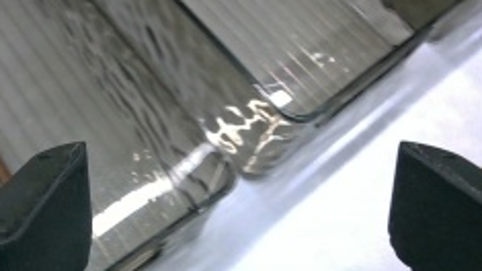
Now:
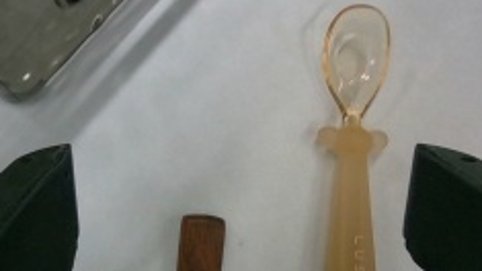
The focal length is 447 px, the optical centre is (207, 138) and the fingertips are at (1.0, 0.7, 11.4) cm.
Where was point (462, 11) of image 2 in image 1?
out of view
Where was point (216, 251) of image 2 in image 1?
out of view
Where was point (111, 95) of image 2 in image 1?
[313, 189]
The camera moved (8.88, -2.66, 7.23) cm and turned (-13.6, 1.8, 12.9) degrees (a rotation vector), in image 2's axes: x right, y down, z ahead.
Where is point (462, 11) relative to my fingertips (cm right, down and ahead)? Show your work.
Match in image 1: out of view, so can't triangulate
Depth ≈ 20.6 cm
Right of the camera ≈ 11.9 cm
Down from the camera ≈ -5.9 cm
From the fingertips = (right, down, depth) - fingertips = (11.9, -5.9, 20.6) - (1.0, 0.7, 11.4) = (10.9, -6.6, 9.2) cm
Is that point where the fingertips would close? no
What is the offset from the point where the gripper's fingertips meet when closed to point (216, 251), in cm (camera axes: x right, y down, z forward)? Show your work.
Match in image 1: out of view, so can't triangulate
Depth ≈ 16.1 cm
Right of the camera = (x - centre x) × depth / focal length = (216 - 207) × 16.1 / 447 = 0.3 cm
Down from the camera = (y - centre y) × depth / focal length = (251 - 138) × 16.1 / 447 = 4.1 cm
From the fingertips = (right, down, depth) - fingertips = (0.3, 4.1, 16.1) - (1.0, 0.7, 11.4) = (-0.7, 3.4, 4.7) cm
Is that point where the fingertips would close? no
